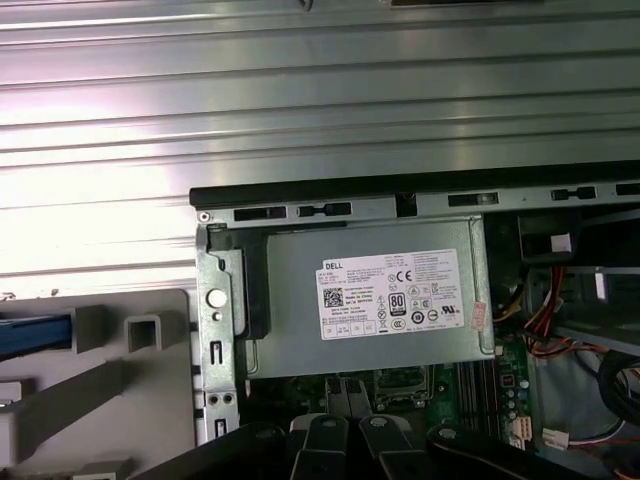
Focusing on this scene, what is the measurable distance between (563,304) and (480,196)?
215mm

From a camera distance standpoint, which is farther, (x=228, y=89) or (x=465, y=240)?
(x=228, y=89)

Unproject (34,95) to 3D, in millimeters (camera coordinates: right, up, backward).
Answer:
(-274, 144, -375)

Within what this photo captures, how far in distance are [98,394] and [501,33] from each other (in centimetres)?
49.3

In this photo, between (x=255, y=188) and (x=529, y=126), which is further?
(x=529, y=126)

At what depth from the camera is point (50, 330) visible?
0.299 m

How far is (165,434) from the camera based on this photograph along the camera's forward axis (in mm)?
353

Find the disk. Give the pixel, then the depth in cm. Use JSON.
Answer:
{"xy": [33, 335], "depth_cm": 28.2}

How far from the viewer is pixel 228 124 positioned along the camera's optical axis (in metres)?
0.377

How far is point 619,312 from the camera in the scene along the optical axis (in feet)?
1.164

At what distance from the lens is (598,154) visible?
0.384 metres

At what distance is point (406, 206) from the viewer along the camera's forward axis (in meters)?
0.207

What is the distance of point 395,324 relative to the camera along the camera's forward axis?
0.697 ft

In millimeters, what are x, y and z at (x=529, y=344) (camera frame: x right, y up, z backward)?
(176, -84, -330)

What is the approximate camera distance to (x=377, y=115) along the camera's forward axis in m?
0.380

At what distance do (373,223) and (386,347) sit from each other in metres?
0.067

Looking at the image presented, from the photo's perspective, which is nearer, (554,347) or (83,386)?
(83,386)

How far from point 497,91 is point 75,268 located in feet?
1.438
